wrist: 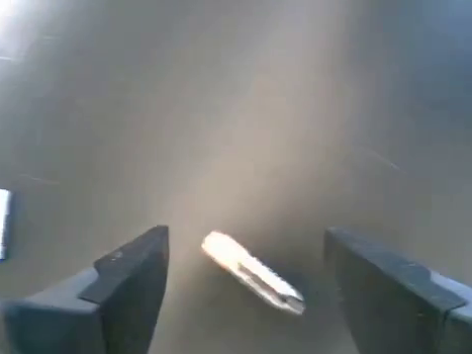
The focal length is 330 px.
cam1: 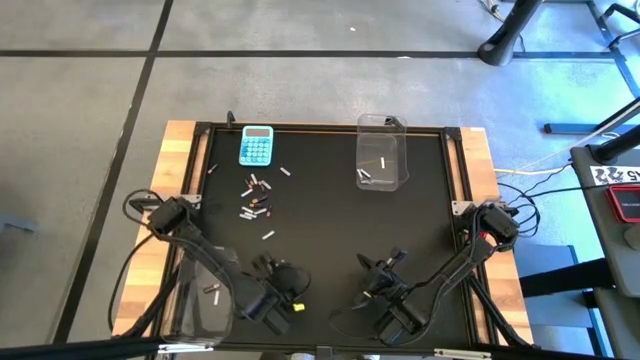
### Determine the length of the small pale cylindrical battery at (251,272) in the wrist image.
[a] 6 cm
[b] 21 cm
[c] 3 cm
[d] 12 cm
a

